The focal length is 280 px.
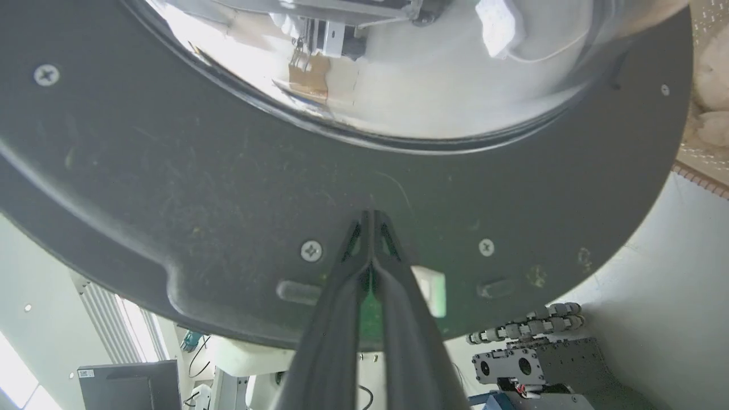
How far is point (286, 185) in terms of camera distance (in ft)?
0.411

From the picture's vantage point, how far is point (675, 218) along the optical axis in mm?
377
